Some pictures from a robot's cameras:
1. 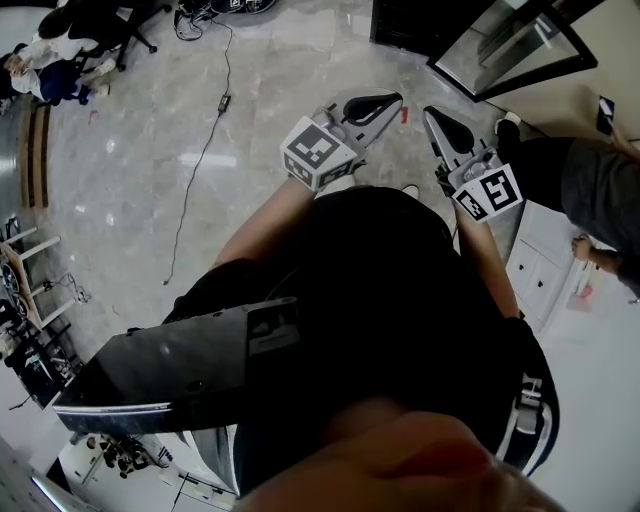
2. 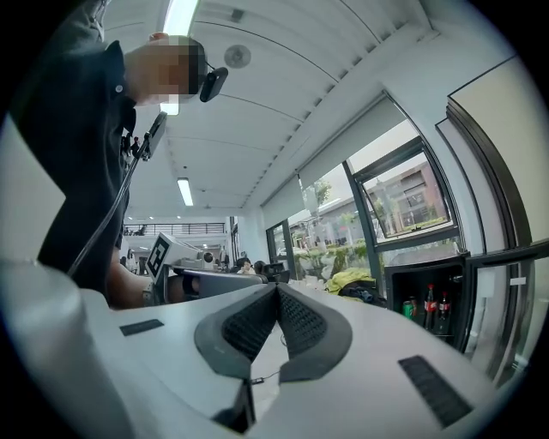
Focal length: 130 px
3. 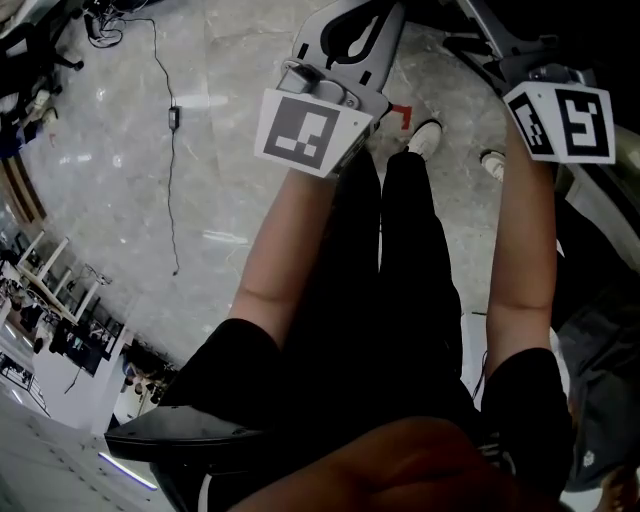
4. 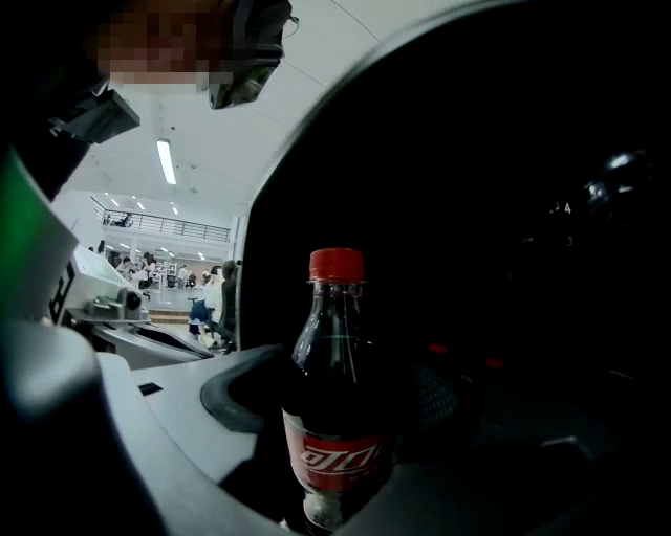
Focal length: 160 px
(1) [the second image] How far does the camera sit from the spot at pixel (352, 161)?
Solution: The camera sees the spot at pixel (352, 161) at a depth of 1.43 m.
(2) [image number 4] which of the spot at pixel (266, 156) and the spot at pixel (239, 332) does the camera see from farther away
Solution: In terms of distance to the camera, between the spot at pixel (266, 156) and the spot at pixel (239, 332) the larger belongs to the spot at pixel (266, 156).
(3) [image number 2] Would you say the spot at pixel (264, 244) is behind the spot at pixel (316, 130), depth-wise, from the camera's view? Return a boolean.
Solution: True
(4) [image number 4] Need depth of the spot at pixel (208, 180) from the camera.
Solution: Measured from the camera, the spot at pixel (208, 180) is 2.45 m away.
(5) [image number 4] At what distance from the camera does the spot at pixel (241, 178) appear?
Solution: From the lens, the spot at pixel (241, 178) is about 2.58 m away.
